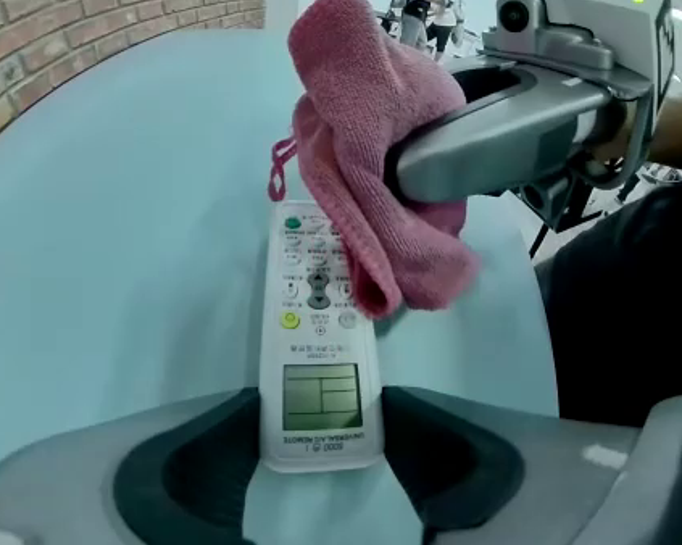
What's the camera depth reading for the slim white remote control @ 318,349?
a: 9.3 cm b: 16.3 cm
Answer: a
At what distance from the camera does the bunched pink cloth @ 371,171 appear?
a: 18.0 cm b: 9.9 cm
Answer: b
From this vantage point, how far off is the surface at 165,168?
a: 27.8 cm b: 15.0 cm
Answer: b
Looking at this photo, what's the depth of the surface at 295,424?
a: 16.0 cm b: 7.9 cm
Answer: b
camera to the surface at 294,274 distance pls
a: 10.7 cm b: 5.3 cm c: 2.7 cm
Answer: a
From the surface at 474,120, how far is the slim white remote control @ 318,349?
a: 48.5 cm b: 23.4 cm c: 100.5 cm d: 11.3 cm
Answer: d
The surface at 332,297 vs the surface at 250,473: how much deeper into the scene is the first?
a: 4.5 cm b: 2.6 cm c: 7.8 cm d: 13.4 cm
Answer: a
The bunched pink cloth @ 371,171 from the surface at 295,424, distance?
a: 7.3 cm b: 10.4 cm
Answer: b
